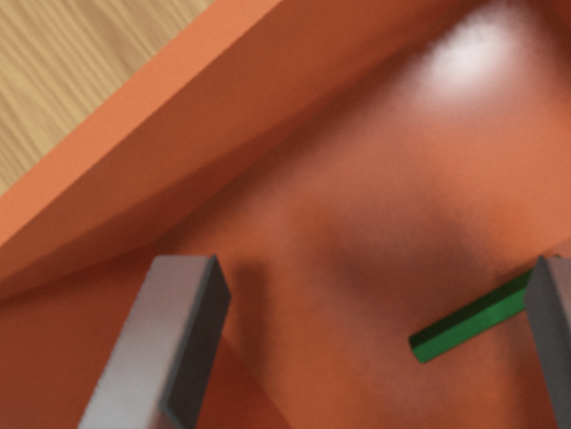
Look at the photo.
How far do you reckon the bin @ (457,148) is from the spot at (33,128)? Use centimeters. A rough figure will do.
14 cm

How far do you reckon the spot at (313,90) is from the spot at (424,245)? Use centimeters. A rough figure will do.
6 cm

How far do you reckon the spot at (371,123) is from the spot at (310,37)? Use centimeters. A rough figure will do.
6 cm

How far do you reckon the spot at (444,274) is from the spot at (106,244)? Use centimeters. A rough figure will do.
9 cm

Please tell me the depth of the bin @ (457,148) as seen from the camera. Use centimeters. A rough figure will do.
13 cm

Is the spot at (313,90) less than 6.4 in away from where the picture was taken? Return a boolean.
true

